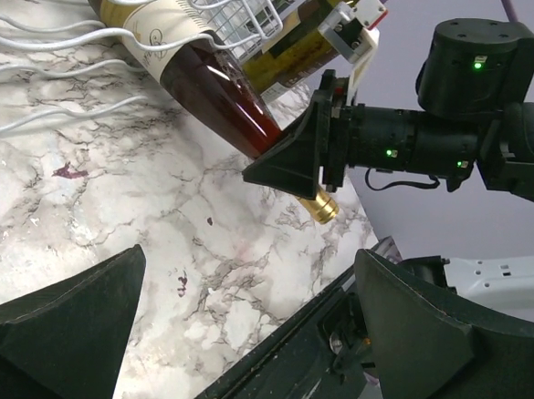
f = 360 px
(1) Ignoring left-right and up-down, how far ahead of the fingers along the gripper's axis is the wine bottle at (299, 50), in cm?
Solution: Approx. 33.9 centimetres
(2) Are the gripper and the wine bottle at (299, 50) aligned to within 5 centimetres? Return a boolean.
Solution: False
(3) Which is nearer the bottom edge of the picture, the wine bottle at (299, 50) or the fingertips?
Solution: The fingertips
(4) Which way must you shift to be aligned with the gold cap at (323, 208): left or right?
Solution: Right
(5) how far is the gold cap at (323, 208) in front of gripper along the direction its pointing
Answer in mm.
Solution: Approx. 161 millimetres
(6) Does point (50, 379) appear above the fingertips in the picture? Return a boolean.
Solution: False
